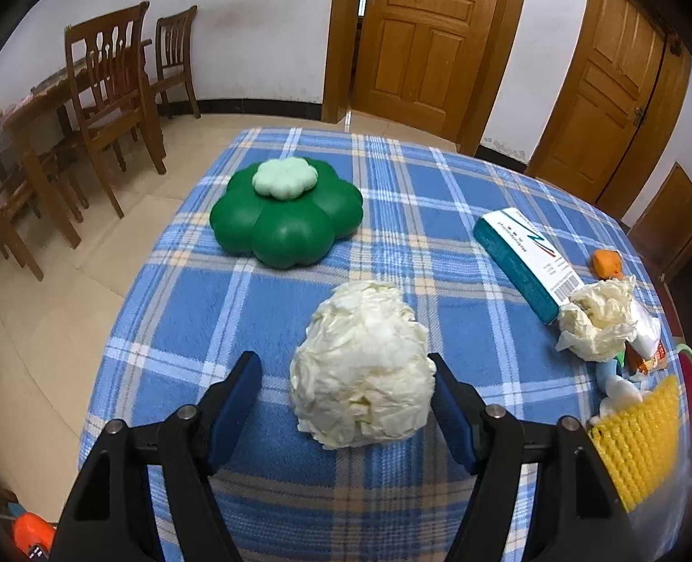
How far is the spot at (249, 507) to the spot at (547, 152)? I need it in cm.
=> 200 cm.
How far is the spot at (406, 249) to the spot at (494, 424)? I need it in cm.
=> 13 cm.
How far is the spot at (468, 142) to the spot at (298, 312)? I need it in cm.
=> 172 cm.
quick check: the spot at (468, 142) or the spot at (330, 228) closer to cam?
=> The spot at (330, 228).
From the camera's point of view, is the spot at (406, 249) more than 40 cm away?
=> Nope.
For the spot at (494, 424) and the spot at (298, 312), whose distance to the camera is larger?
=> The spot at (298, 312).
